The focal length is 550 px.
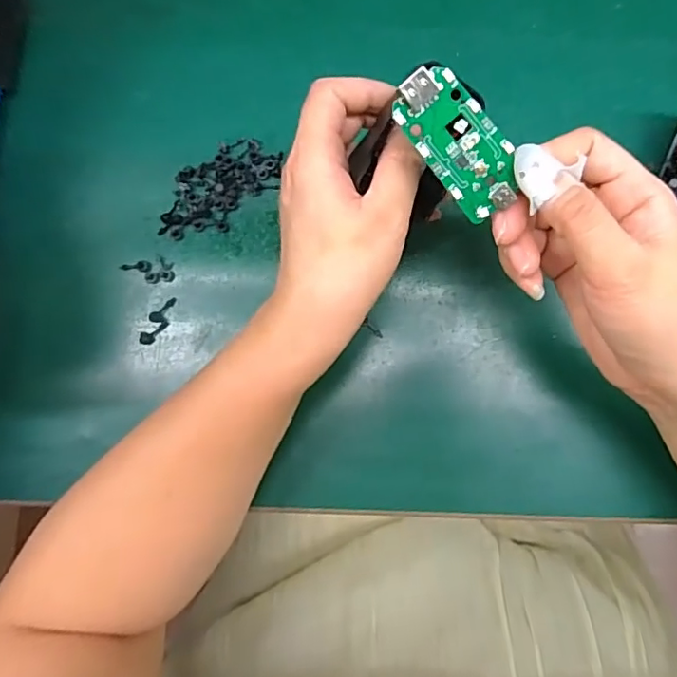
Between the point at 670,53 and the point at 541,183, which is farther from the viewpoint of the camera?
the point at 670,53

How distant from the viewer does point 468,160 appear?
206 millimetres

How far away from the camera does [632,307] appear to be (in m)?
0.198

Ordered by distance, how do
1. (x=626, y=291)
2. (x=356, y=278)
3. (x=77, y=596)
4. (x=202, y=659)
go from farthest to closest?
(x=202, y=659), (x=77, y=596), (x=356, y=278), (x=626, y=291)

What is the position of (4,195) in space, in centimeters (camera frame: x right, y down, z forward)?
(-20.1, -9.1, 35.2)

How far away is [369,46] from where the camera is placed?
34.1cm

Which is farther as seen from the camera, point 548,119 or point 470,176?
point 548,119

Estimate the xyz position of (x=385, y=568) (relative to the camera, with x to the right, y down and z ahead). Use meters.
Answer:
(0.033, 0.141, 0.379)

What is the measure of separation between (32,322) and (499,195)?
0.286 meters

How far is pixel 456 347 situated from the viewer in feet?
1.046

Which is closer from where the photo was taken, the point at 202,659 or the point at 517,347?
the point at 517,347

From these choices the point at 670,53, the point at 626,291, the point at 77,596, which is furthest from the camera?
the point at 670,53

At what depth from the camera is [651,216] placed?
200 millimetres

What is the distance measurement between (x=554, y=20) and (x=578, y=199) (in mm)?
215

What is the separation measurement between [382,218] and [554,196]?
0.070 metres

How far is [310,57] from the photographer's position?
34.4 cm

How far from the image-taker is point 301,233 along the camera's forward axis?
9.02 inches

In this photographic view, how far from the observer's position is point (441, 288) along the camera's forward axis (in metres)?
0.320

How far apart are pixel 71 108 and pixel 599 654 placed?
17.86 inches

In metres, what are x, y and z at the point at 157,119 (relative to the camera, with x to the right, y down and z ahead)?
(-0.113, -0.140, 0.345)

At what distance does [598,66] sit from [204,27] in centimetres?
26.3

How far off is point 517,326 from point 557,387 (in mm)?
41

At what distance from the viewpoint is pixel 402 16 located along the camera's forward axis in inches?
13.26
